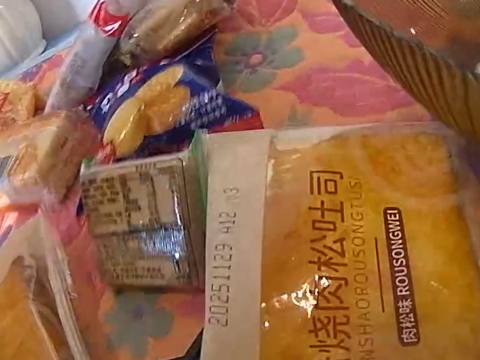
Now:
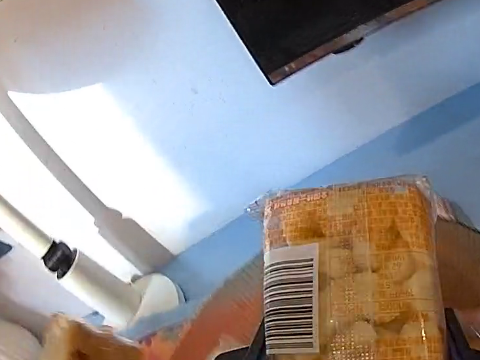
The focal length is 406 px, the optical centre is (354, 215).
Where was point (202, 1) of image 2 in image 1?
out of view
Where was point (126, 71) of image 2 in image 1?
out of view
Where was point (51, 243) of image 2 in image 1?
out of view
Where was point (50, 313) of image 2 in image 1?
out of view
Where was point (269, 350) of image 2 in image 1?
on the gripper
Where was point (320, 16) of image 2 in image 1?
out of view
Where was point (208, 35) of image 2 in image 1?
out of view
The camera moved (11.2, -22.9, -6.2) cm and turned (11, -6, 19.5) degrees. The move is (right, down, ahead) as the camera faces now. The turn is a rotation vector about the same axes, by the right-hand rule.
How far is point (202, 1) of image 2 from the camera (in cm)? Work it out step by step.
Same point in image 1: out of view, so can't triangulate
Estimated depth ≈ 31.7 cm
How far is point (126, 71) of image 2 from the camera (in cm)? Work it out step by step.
Same point in image 1: out of view, so can't triangulate
Estimated depth ≈ 33.3 cm
